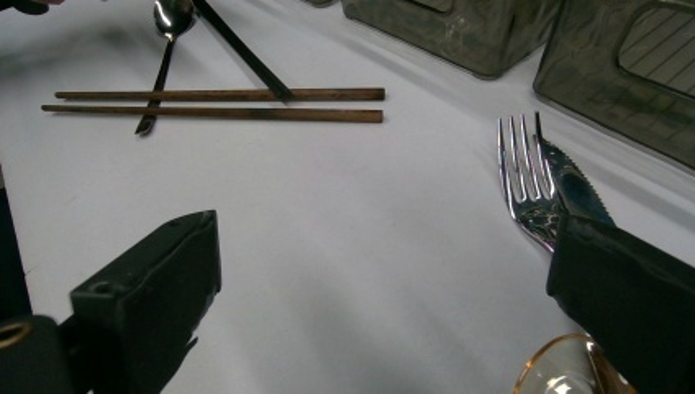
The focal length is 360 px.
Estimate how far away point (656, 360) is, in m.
0.061
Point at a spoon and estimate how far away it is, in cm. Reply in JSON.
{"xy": [174, 20], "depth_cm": 31.7}
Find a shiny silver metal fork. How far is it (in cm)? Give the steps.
Position in the image: (531, 197)
Opposite edges: (504, 191), (551, 178)
Apparent size = √((551 - 504)² + (191 - 178)²) = 49 px
True size ≈ 2.3 cm
Depth = focal length · true size / apparent size = 360 · 2.3 / 49 = 16.9 cm
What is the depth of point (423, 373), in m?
0.127
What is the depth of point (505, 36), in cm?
19.7
